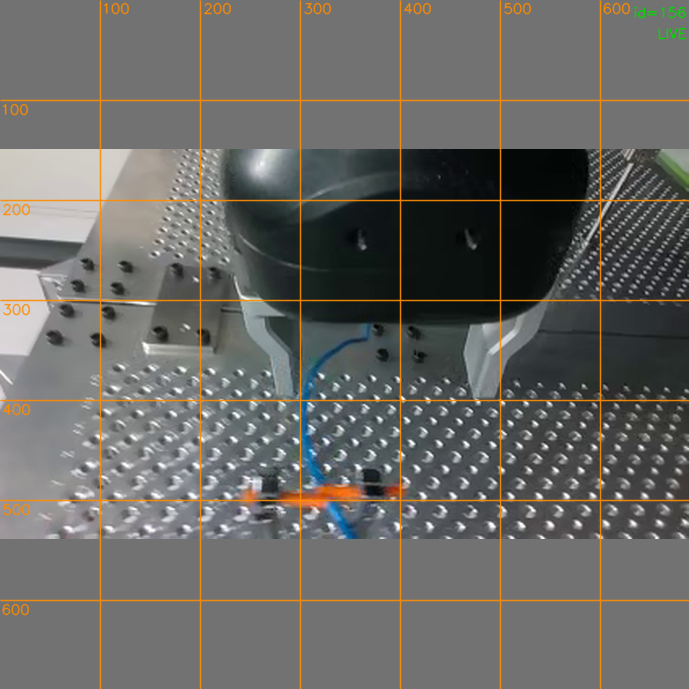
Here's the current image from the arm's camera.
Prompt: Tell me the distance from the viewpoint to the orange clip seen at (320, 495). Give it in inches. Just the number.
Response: 4.8

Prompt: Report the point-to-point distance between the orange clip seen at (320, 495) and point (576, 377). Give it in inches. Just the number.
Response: 14.0

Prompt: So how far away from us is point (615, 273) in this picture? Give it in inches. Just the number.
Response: 21.6

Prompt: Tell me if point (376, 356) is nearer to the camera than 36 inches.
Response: yep

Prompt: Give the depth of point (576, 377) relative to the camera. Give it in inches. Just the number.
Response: 16.4

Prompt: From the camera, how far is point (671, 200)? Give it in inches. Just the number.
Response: 28.6

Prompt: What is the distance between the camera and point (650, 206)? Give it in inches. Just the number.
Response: 27.5

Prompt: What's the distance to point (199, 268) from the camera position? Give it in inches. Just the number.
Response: 16.9

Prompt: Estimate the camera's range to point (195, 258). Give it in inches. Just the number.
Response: 17.6

